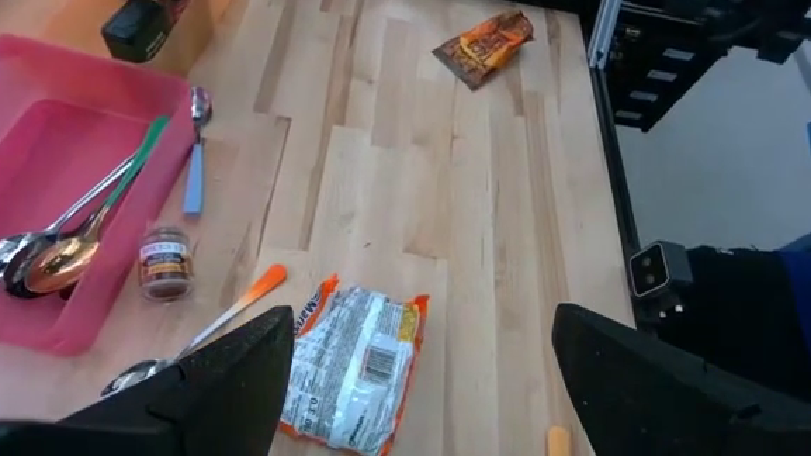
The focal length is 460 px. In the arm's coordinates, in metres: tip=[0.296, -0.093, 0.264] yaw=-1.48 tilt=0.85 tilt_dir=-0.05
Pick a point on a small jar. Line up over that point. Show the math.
Small jar: at (166, 262)
Where the gripper would land: (347, 430)
Error right in the image ≈ -0.148 m
Error up in the image ≈ 0.119 m
Image right, in the arm's axes = (cos(yaw), sin(yaw)) = (cos(-1.48), sin(-1.48)) = (0.091, -0.996)
Image up, in the arm's axes = (-sin(yaw), cos(yaw)) = (0.996, 0.091)
Move = error right · image right + error up · image up = -0.148 · (0.091, -0.996) + 0.119 · (0.996, 0.091) = (0.105, 0.158) m
Target = tip + move = (0.296, -0.093) + (0.105, 0.158) = (0.401, 0.065) m
Distance to move = √(0.105² + 0.158²) = 0.190 m
Lined up before moving (within 0.02 m)? 0.190 ≥ 0.02, so no
